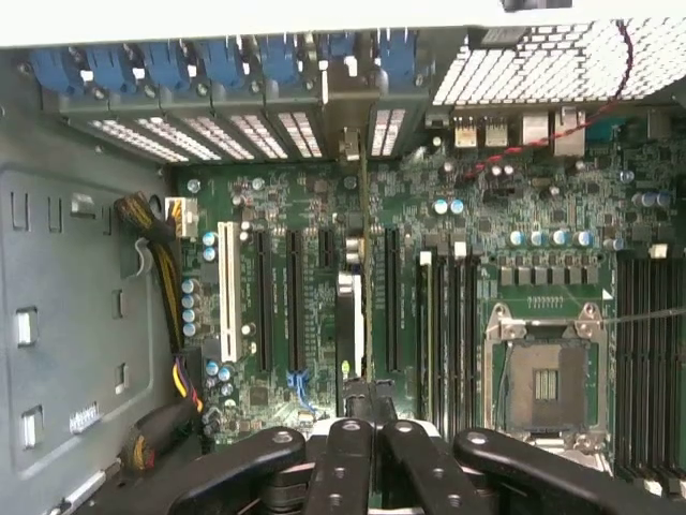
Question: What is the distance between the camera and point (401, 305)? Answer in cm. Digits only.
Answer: 26.4

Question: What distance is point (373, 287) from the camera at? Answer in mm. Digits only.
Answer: 265

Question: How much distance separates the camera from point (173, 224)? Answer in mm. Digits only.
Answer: 229

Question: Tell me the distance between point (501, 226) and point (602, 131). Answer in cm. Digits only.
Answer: 8.2

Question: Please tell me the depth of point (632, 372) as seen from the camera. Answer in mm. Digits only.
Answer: 261

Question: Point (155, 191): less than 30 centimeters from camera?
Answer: Yes

